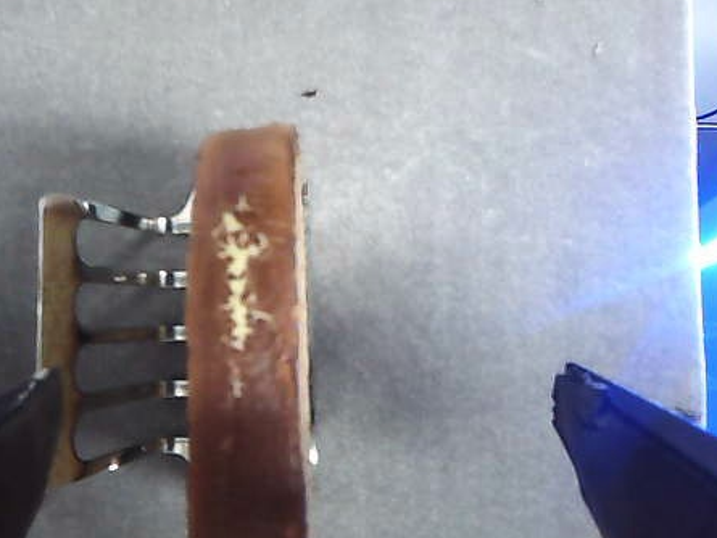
true distance point column 182, row 522 to point column 340, row 123 - 5.9 in
line length point column 134, row 424 to point column 50, row 384 - 5.5 in
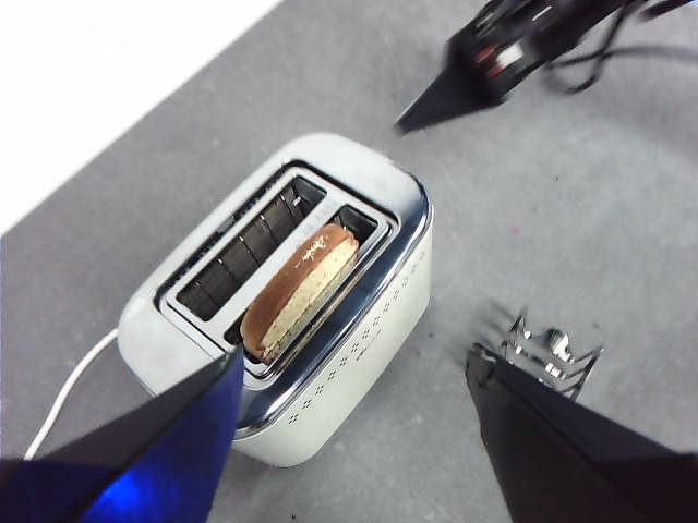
true distance point column 172, row 56 to point column 664, row 386 - 29.1 in
line length the toaster at column 360, row 328 to the bread at column 301, row 291 - 2.4 in
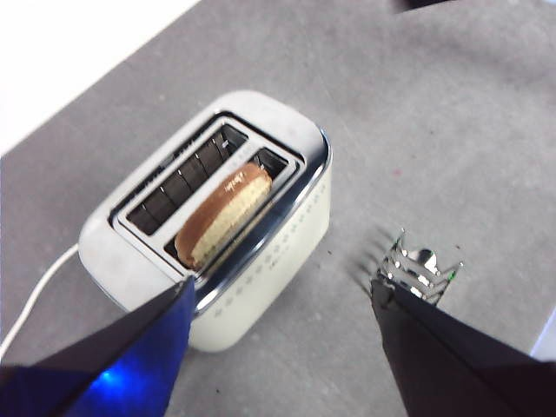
true distance the table at column 452, row 130 to the rack at column 418, row 270 - 9.3 in
line length point column 354, row 376 to the toaster at column 260, row 286 - 6.5 in
